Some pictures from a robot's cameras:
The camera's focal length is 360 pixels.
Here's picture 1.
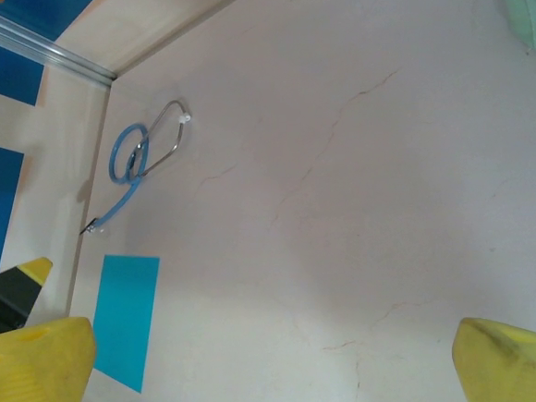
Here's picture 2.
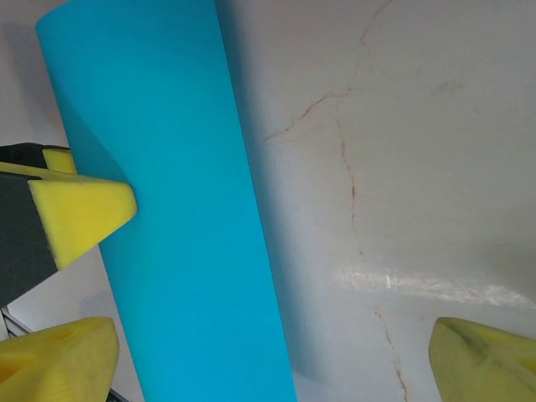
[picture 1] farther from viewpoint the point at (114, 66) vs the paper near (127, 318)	the point at (114, 66)
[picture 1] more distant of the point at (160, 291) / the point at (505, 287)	the point at (160, 291)
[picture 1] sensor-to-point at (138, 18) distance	0.682 metres
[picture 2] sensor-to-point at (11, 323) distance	0.613 metres
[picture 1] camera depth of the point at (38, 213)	0.765 metres
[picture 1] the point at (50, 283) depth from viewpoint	0.767 metres
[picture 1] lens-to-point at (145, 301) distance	0.562 metres
